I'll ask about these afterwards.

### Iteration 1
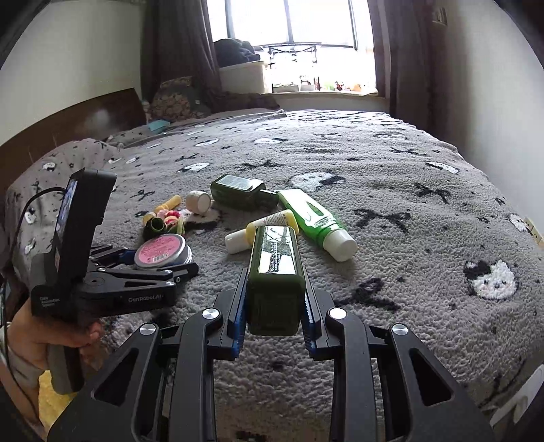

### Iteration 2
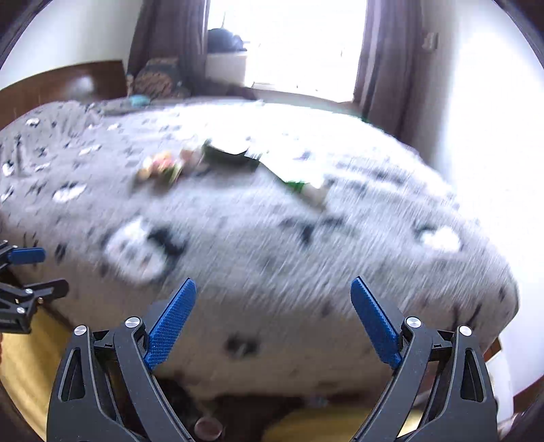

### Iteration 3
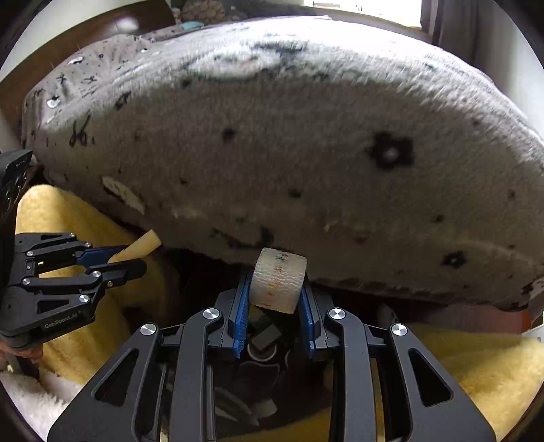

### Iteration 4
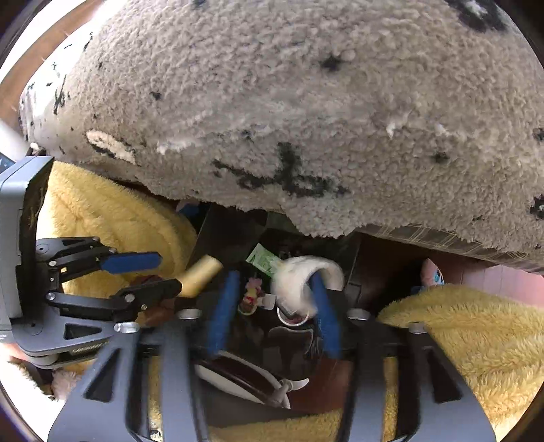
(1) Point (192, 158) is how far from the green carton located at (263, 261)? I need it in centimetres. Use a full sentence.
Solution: A string stretched from the green carton located at (263, 261) to point (192, 158) would measure 29.1 cm.
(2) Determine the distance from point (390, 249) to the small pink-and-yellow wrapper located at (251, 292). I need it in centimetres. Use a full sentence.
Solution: The Euclidean distance from point (390, 249) to the small pink-and-yellow wrapper located at (251, 292) measures 27.5 cm.
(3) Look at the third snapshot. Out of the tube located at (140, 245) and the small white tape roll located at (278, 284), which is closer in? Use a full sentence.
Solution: Looking at the tube located at (140, 245) and the small white tape roll located at (278, 284), what sits nearer the lens is the small white tape roll.
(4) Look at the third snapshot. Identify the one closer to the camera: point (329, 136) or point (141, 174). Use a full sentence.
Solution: In the comparison between point (329, 136) and point (141, 174), the closer to the camera is point (329, 136).
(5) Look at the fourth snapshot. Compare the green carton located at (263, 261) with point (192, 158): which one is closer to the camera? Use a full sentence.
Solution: From the camera's viewpoint, the closer of the green carton located at (263, 261) and point (192, 158) is point (192, 158).
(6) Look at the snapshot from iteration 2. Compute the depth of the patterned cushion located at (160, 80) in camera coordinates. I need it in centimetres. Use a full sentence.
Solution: The image puts the patterned cushion located at (160, 80) at a depth of 125.7 cm.
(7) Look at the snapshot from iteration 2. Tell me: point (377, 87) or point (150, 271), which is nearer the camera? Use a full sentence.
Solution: Of point (377, 87) and point (150, 271), the lower depth value goes to point (150, 271).
